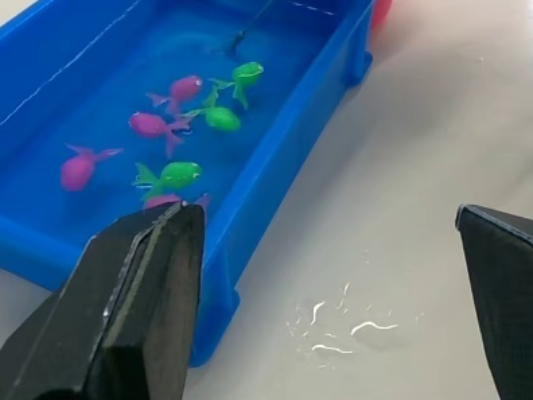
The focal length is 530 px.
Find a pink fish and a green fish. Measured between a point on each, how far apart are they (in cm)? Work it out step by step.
Pink fish: at (77, 171), depth ~ 31.5 cm
Green fish: at (178, 174), depth ~ 31.8 cm
Gap in the image plane ~ 6.0 cm
Depth gap = 31.8 - 31.5 = 0.3 cm
Distance = sqrt(gap in the image plane**2 + depth gap**2) = sqrt(6.0**2 + 0.3**2) = 6.0 cm
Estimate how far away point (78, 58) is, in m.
0.346
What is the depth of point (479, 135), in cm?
39.6
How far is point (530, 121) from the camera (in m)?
0.413
